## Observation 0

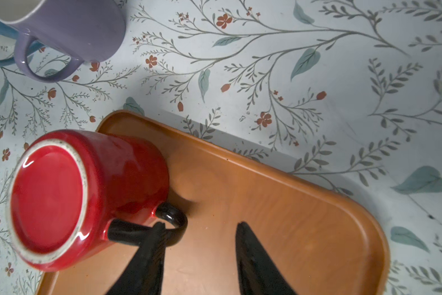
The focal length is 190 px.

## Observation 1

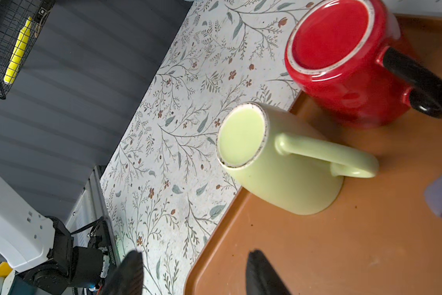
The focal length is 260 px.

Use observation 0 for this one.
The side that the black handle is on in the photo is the left.
